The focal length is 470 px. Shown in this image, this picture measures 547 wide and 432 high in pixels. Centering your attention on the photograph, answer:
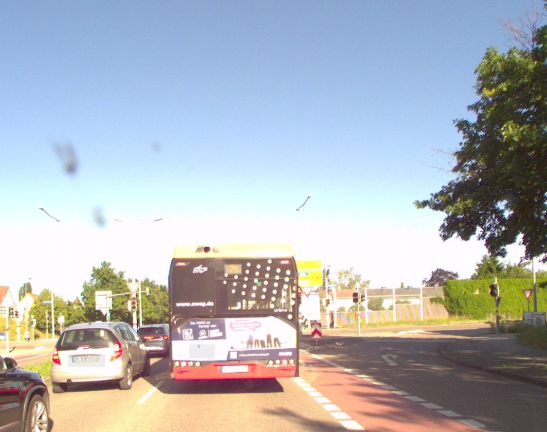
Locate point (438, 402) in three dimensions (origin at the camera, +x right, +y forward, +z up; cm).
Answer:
(292, 826, -327)

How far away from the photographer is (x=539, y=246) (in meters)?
17.4

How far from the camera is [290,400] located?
841 centimetres

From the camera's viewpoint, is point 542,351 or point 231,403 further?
point 542,351

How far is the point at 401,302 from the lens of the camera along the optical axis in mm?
66088

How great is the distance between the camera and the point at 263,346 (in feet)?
29.2

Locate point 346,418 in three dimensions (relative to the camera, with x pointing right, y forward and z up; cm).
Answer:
(110, 683, -300)

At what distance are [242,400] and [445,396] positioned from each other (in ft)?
13.0

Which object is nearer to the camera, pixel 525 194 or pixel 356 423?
pixel 356 423

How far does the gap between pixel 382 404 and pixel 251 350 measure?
257 centimetres

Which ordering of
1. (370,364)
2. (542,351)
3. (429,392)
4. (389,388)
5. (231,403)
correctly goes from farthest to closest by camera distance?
(542,351) → (370,364) → (389,388) → (429,392) → (231,403)

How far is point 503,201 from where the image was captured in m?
14.5

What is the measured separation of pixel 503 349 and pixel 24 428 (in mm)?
17546

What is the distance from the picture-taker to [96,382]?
393 inches

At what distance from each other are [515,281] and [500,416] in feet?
226

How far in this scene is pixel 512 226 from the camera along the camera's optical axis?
1645 cm

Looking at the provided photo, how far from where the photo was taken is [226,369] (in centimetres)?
881

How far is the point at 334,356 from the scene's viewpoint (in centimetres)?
1794

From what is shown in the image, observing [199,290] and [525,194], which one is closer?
[199,290]

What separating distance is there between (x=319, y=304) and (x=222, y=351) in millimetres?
44822

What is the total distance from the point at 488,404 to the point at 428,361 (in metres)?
8.14

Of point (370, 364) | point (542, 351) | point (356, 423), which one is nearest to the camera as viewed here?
point (356, 423)

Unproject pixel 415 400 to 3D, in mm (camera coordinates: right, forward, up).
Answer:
(2587, 8407, -3295)
